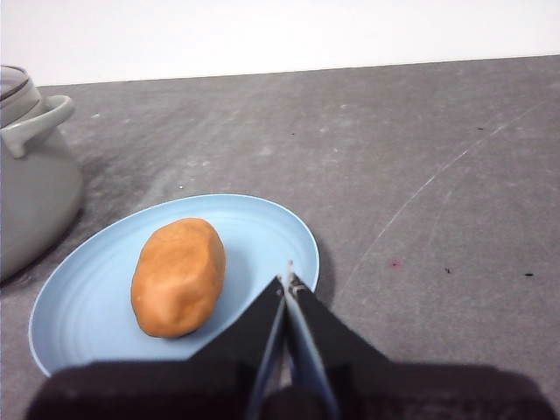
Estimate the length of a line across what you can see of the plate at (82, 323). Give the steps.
Physical size ~ 19.8 cm
Edge pixels: (33, 354), (293, 213)
Size in pixels = sqrt((293 - 33)**2 + (354 - 213)**2) = 296 px
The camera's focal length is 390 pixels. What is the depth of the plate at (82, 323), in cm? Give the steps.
Depth = focal length * physical size / size in pixels = 390 * 19.8 / 296 = 26.1 cm
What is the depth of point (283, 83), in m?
0.706
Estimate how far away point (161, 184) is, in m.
0.449
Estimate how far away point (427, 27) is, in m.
0.676
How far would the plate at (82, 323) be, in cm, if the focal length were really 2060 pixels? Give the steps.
Depth = focal length * physical size / size in pixels = 2060 * 19.8 / 296 = 137.8 cm
